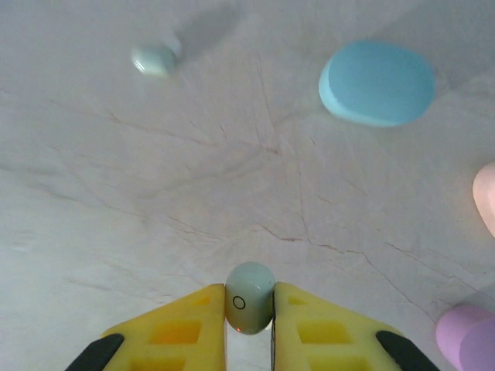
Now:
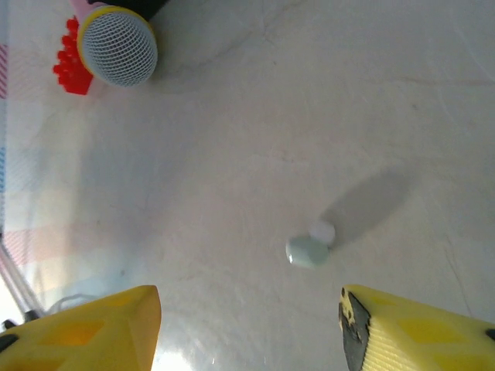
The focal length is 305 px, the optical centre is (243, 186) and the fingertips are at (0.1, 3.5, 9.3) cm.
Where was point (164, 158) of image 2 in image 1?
out of view
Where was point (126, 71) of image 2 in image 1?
out of view
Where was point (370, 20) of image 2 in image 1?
out of view
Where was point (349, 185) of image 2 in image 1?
[195, 13]
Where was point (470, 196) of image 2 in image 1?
[273, 29]
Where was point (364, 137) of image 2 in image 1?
out of view
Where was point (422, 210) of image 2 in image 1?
[245, 36]
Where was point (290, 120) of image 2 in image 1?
out of view
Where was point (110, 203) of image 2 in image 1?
out of view
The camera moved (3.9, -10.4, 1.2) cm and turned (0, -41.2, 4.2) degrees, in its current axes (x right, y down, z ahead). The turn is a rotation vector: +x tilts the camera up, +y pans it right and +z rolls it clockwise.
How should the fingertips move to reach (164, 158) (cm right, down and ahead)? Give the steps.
Same point in image 1: out of view, so can't triangulate
Estimated depth ≈ 23.2 cm
Right of the camera = (x - centre x) · depth / focal length = (164 - 243) · 23.2 / 305 = -6.0 cm
Down from the camera = (y - centre y) · depth / focal length = (158 - 186) · 23.2 / 305 = -2.1 cm
Offset = (right, down, depth) - fingertips = (-6.0, -2.1, 23.2) - (0.1, 3.5, 9.3) = (-6.1, -5.6, 13.9) cm
Would the fingertips close on that exact spot? no
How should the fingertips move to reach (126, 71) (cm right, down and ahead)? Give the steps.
Same point in image 1: out of view, so can't triangulate
Estimated depth ≈ 20.7 cm
Right of the camera = (x - centre x) · depth / focal length = (126 - 243) · 20.7 / 305 = -7.9 cm
Down from the camera = (y - centre y) · depth / focal length = (71 - 186) · 20.7 / 305 = -7.8 cm
Offset = (right, down, depth) - fingertips = (-7.9, -7.8, 20.7) - (0.1, 3.5, 9.3) = (-8.0, -11.3, 11.4) cm
Would the fingertips close on that exact spot? no
